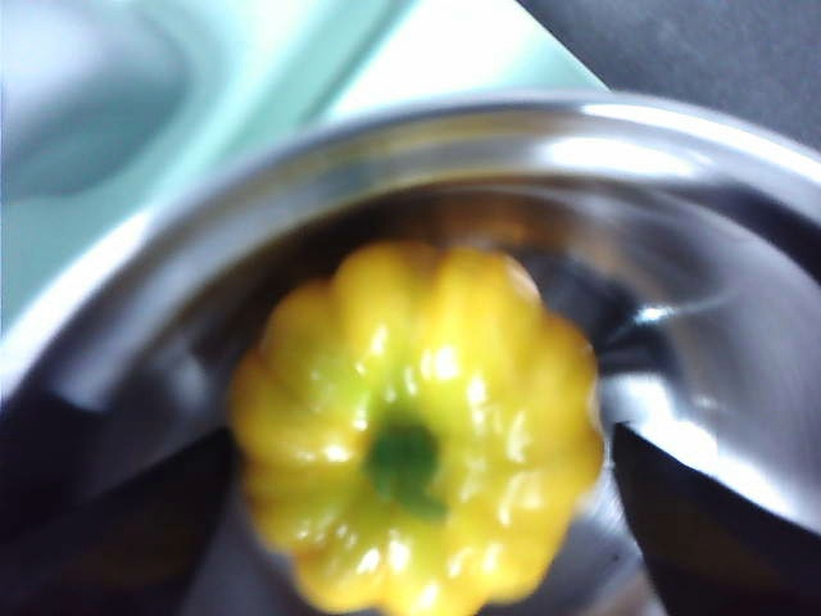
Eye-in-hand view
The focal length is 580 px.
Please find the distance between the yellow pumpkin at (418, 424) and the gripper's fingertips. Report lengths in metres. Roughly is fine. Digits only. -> 0.03
